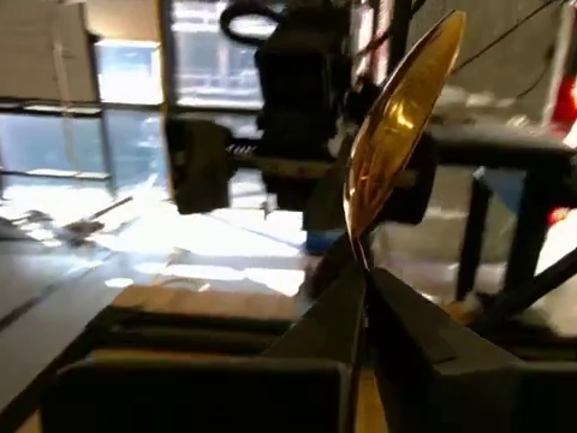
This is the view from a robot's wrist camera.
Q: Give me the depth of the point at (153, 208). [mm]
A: 3393 millimeters
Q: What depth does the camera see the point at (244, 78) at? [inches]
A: 120.0 inches
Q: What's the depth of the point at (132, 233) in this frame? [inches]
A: 121.5 inches
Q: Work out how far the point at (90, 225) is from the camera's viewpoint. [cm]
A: 308.3 centimeters
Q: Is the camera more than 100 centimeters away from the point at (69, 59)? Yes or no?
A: yes
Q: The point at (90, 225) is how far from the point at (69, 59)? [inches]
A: 47.5 inches
